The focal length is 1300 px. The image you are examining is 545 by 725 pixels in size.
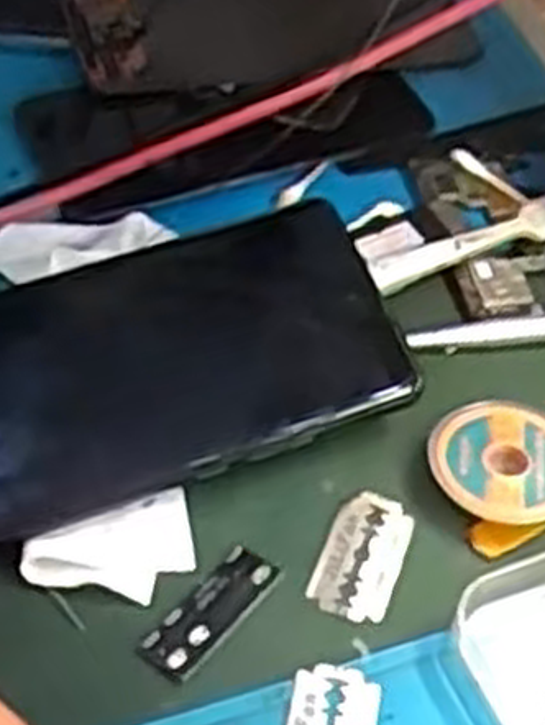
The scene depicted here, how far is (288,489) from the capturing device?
37.1cm

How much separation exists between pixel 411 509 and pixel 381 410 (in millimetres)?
30

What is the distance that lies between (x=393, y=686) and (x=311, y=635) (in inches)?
1.03

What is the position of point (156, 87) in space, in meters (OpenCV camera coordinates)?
(-0.041, -0.096, 0.476)

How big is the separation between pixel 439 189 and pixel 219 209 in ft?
0.260

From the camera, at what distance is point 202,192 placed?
0.435 m

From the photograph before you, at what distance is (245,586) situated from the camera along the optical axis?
1.156 ft

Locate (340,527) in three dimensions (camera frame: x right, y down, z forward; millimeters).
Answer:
(19, 47, 369)

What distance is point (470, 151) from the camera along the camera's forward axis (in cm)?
46.3

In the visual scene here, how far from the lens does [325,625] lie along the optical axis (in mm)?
348

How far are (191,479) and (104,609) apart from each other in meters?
0.046

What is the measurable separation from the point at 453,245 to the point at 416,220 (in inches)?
0.76

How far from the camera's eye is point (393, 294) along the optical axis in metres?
0.425

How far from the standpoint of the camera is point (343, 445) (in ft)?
1.246

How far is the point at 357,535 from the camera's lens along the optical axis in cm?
36.8

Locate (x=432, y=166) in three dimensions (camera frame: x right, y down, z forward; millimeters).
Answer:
(56, -68, 463)

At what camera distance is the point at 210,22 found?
0.484 meters
